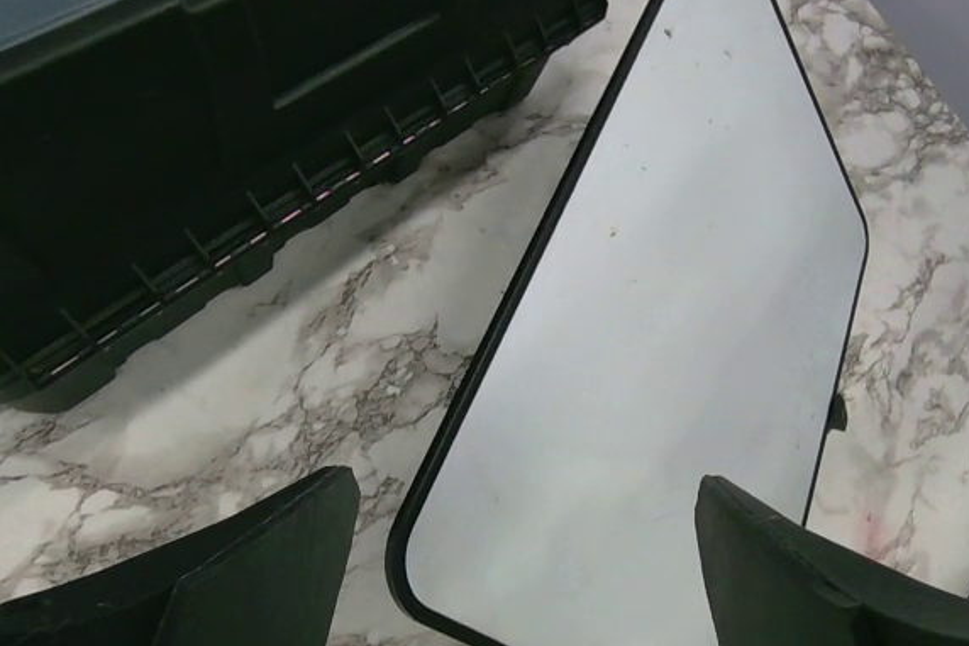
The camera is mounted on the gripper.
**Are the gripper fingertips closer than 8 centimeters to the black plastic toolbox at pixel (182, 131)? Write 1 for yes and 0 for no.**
0

